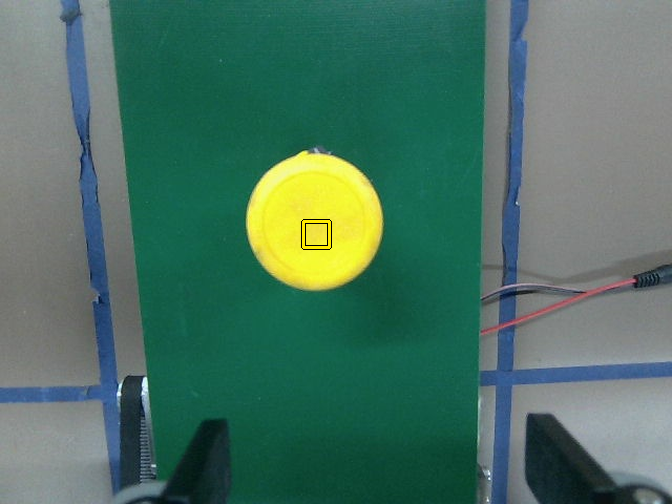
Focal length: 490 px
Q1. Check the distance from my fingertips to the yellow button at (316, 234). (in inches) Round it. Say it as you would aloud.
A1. three inches

